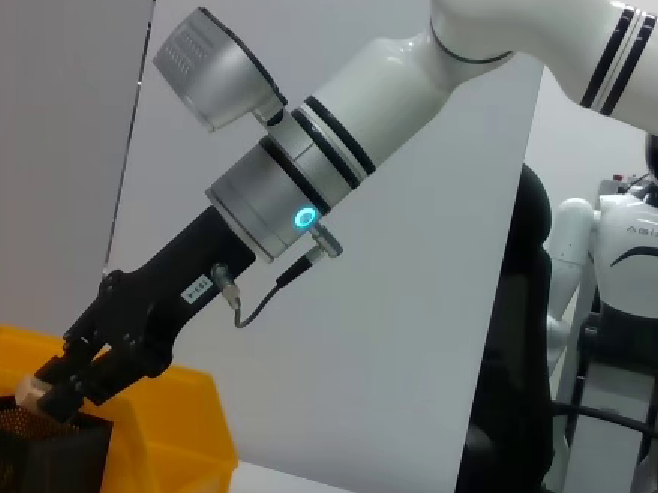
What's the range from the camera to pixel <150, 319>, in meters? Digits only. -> 0.523
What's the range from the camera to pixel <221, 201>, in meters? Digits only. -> 0.526
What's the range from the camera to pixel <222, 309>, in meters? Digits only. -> 0.935
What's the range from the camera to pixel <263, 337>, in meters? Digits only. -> 0.928
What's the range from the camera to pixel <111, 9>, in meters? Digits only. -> 0.882
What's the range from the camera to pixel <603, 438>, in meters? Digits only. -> 2.571
